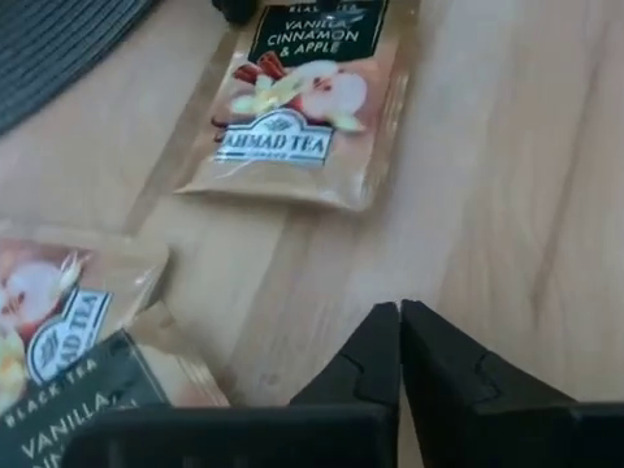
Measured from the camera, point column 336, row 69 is 12.6 cm away.
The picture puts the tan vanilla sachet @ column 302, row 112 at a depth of 12.5 cm.
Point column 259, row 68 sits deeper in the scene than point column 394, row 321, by 4.5 cm.
